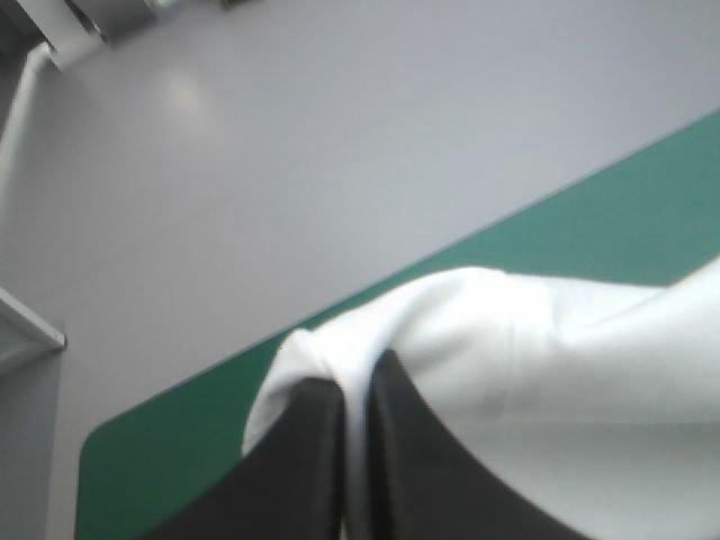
* **point [251, 383] distance from viewpoint:** 0.7 m
* **estimated depth of point [43, 477]:** 1.8 m
* **camera depth of point [78, 349]:** 2.1 m
